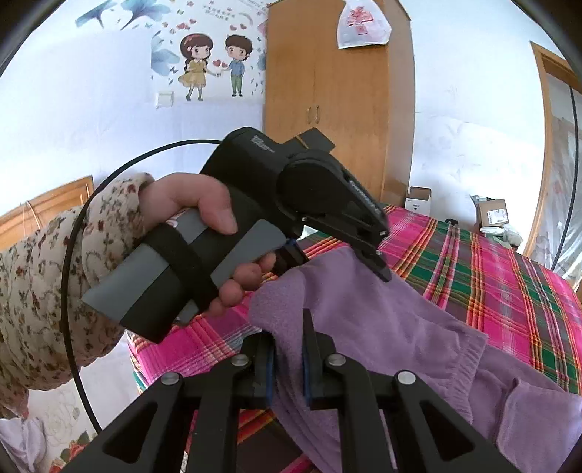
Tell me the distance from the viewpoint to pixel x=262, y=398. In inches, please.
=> 2.3 in
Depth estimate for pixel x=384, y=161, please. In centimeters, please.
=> 95.0 cm
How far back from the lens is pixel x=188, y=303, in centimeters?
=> 9.7 cm
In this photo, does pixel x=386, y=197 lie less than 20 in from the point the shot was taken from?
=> No
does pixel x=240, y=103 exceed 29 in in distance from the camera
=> Yes
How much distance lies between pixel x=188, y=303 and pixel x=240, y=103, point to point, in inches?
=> 56.0 in
